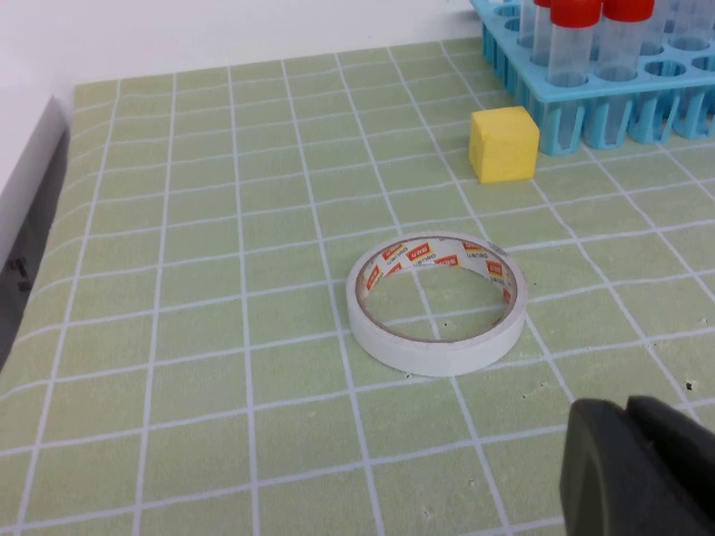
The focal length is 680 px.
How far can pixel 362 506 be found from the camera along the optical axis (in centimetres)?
28.5

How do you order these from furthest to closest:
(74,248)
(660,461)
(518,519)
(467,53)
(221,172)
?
1. (467,53)
2. (221,172)
3. (74,248)
4. (518,519)
5. (660,461)

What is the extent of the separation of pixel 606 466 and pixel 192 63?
0.635m

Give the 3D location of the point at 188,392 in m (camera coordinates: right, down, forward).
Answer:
(-0.086, 0.058, 0.341)

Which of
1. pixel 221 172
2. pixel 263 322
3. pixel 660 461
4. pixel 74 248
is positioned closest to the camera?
pixel 660 461

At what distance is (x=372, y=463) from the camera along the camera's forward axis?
30.0 centimetres

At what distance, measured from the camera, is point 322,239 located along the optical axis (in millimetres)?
432

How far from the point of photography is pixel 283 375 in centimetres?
34.4

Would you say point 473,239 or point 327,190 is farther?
point 327,190

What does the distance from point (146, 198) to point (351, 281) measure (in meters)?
0.197

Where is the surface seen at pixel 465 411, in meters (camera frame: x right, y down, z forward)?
(0.049, 0.064, 0.318)

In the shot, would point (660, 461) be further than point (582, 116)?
No

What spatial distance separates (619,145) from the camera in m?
0.491

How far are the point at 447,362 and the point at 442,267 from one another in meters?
0.084

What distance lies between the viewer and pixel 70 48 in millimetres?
629

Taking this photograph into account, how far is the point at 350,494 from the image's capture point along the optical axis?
29.0 centimetres

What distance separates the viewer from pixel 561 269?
1.284ft

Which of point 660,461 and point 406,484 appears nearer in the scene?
point 660,461

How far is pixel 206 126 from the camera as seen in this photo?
1.849ft

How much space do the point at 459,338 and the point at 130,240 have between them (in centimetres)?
22.9

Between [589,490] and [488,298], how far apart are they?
0.280 meters

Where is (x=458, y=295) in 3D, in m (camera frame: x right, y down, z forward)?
(0.055, 0.011, 0.380)

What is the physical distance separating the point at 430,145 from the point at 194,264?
0.665ft
